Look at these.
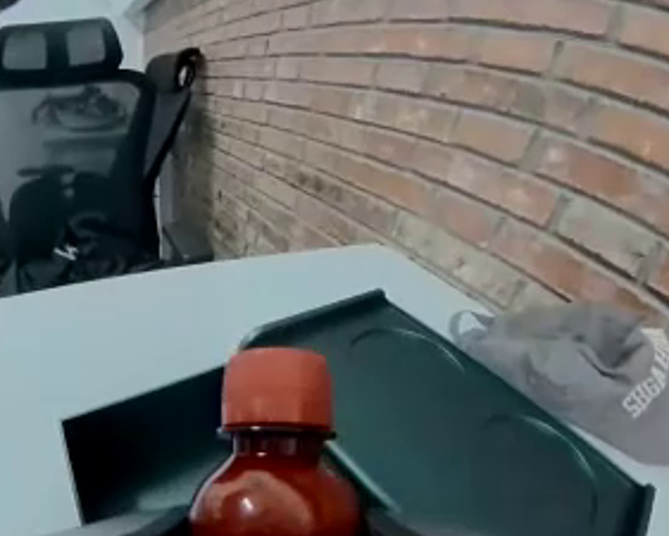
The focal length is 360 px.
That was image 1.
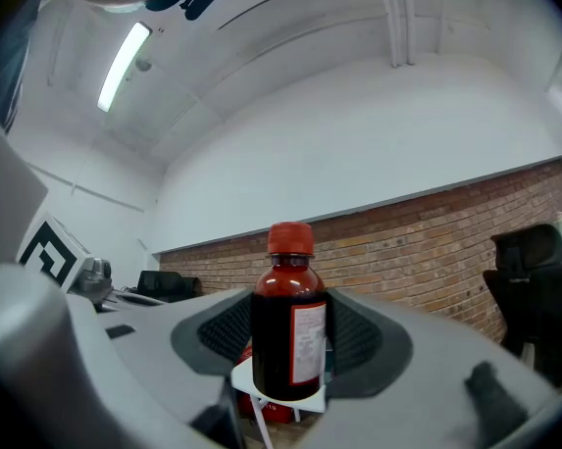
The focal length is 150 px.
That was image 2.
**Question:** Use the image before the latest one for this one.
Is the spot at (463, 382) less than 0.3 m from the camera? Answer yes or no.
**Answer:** Yes

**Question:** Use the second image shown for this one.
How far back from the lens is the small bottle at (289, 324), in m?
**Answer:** 0.084 m

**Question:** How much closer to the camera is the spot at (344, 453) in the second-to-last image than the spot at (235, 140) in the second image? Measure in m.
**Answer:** 1.303 m

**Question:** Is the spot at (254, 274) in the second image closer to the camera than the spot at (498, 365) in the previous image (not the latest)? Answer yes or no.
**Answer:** No

